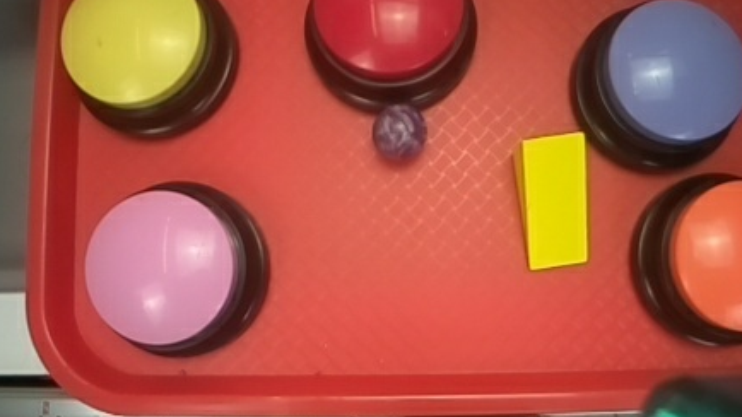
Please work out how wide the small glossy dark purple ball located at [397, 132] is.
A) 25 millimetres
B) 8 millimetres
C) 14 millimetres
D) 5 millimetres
A
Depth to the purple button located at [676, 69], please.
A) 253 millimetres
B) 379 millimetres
A
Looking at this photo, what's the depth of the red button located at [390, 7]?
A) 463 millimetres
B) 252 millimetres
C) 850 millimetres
B
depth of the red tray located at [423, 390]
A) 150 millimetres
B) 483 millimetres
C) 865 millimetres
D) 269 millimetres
D
